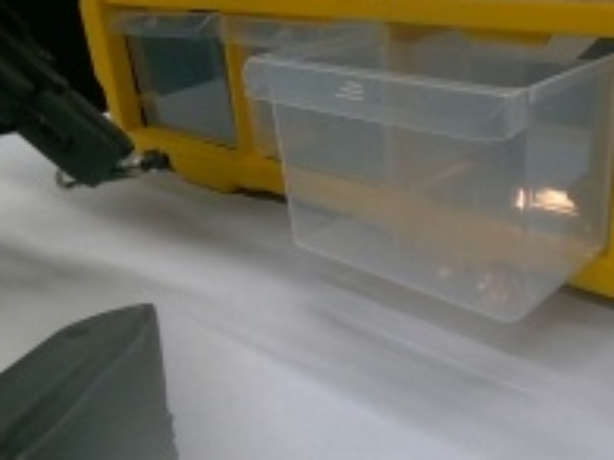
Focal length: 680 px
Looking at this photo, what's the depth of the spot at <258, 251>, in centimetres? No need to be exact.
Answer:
36cm from the camera.
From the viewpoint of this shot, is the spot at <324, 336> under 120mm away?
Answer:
no
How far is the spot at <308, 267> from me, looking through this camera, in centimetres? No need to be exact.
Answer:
The depth is 33cm.
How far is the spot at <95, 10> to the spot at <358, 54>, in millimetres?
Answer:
Just about 256mm.
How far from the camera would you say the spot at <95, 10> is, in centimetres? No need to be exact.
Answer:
49cm from the camera.
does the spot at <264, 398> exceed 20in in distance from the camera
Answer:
no
